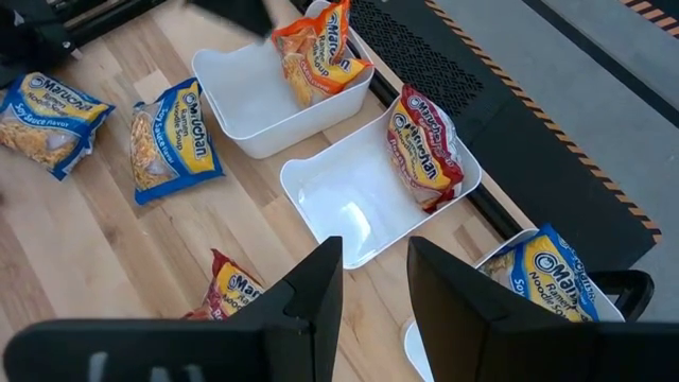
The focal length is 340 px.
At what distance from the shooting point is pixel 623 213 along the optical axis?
119.4cm

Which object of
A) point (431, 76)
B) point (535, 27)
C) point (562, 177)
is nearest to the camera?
point (431, 76)

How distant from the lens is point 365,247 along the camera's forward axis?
424 mm

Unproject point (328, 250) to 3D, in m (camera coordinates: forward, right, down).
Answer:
(0.092, -0.004, 0.016)

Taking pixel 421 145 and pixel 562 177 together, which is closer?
pixel 421 145

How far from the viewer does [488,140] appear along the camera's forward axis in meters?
1.216

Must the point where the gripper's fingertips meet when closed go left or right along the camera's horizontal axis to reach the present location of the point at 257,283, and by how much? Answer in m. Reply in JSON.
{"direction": "left", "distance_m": 0.104}

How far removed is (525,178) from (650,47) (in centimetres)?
95.9

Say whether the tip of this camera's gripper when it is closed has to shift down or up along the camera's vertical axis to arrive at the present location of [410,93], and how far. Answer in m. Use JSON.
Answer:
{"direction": "up", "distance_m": 0.126}

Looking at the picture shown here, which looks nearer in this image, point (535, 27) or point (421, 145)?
point (421, 145)

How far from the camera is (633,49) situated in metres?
1.472

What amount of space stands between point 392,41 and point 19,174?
77.7 cm

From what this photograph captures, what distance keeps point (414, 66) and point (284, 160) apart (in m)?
0.525

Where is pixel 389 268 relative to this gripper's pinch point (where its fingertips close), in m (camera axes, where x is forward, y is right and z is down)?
(0.312, 0.047, 0.076)

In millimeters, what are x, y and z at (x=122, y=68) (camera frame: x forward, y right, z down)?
(495, -325, -183)

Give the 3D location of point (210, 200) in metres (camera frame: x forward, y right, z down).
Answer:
(0.446, -0.174, 0.009)

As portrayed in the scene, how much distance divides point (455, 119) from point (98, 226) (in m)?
0.709

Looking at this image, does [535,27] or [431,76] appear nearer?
[431,76]

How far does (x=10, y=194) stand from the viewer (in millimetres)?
438

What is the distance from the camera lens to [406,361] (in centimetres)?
38.8

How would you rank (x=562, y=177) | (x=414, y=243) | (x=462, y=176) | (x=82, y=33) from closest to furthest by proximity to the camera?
(x=414, y=243) → (x=462, y=176) → (x=82, y=33) → (x=562, y=177)

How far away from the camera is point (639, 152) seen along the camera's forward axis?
132.1 cm

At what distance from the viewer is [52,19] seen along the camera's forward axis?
1.556ft

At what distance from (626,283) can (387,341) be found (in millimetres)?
291

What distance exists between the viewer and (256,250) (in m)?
0.426

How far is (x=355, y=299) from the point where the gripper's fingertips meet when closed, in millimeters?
319

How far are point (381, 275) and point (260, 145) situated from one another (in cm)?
22.0
